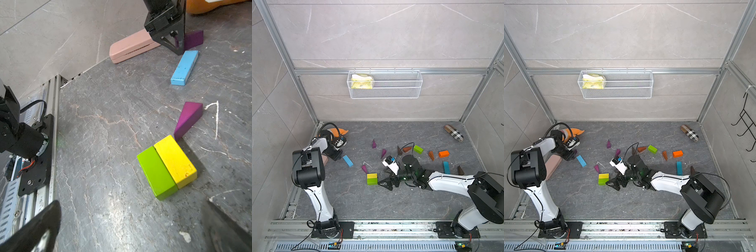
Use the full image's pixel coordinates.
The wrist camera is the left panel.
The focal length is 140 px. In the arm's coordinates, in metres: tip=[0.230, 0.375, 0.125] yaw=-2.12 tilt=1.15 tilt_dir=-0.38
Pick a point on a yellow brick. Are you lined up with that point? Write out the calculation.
Yellow brick: pixel (176, 160)
Spot straight below the gripper: (163, 223)
Gap right in the image ≈ 0.030 m
Gap up in the image ≈ 0.063 m
Image right, in the arm's axes = (cos(yaw), sin(yaw)) = (cos(-2.12), sin(-2.12)) = (-0.522, -0.853)
Image up, in the arm's axes = (-sin(yaw), cos(yaw)) = (0.853, -0.522)
Move = gap right × image right + gap up × image up = 0.030 × (-0.522, -0.853) + 0.063 × (0.853, -0.522) = (0.038, -0.058) m
Target = tip + move = (0.230, 0.375) + (0.038, -0.058) = (0.268, 0.317) m
Length of the move = √(0.038² + (-0.058)²) = 0.069 m
Lined up (within 0.02 m)? 0.069 ≥ 0.02, so no
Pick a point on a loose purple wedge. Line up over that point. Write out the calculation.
Loose purple wedge: pixel (188, 119)
Spot straight below the gripper: (163, 223)
Gap right in the image ≈ 0.056 m
Gap up in the image ≈ 0.120 m
Image right, in the arm's axes = (cos(yaw), sin(yaw)) = (cos(-2.12), sin(-2.12)) = (-0.522, -0.853)
Image up, in the arm's axes = (-sin(yaw), cos(yaw)) = (0.853, -0.522)
Move = gap right × image right + gap up × image up = 0.056 × (-0.522, -0.853) + 0.120 × (0.853, -0.522) = (0.073, -0.110) m
Target = tip + move = (0.230, 0.375) + (0.073, -0.110) = (0.303, 0.265) m
Length of the move = √(0.073² + (-0.110)²) = 0.132 m
Lined up before the move (within 0.02 m)? 0.132 ≥ 0.02, so no
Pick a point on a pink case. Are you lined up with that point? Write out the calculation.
Pink case: pixel (131, 47)
Spot straight below the gripper: (163, 223)
Gap right in the image ≈ -0.040 m
Gap up in the image ≈ 0.385 m
Image right, in the arm's axes = (cos(yaw), sin(yaw)) = (cos(-2.12), sin(-2.12)) = (-0.522, -0.853)
Image up, in the arm's axes = (-sin(yaw), cos(yaw)) = (0.853, -0.522)
Move = gap right × image right + gap up × image up = -0.040 × (-0.522, -0.853) + 0.385 × (0.853, -0.522) = (0.349, -0.167) m
Target = tip + move = (0.230, 0.375) + (0.349, -0.167) = (0.579, 0.208) m
Length of the move = √(0.349² + (-0.167)²) = 0.387 m
Lined up (within 0.02 m)? 0.387 ≥ 0.02, so no
